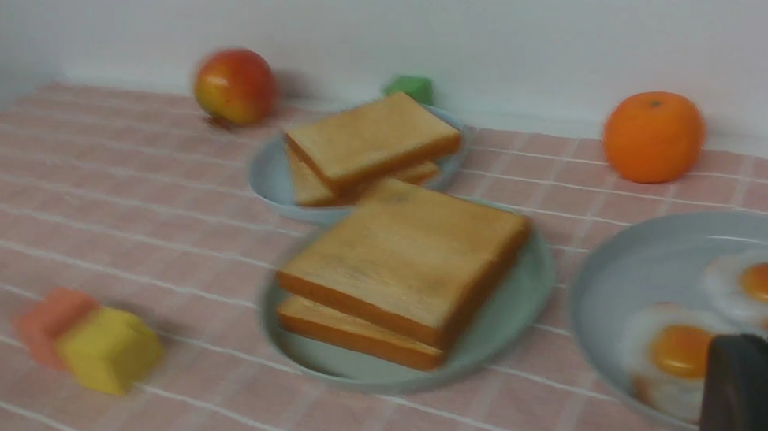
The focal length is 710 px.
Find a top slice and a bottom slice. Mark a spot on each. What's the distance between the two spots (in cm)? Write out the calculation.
Top slice: at (380, 137), depth: about 58.7 cm
Bottom slice: at (314, 321), depth: about 43.1 cm
Gap across the image: about 12.9 cm
Depth gap = 58.7 - 43.1 = 15.6 cm
Distance = sqrt(gap across the image^2 + depth gap^2) = sqrt(12.9^2 + 15.6^2) = 20.2 cm
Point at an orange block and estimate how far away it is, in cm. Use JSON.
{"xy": [68, 305], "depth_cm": 44.2}
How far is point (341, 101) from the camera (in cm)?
74.8
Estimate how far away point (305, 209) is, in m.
0.546
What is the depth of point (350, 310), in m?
0.417
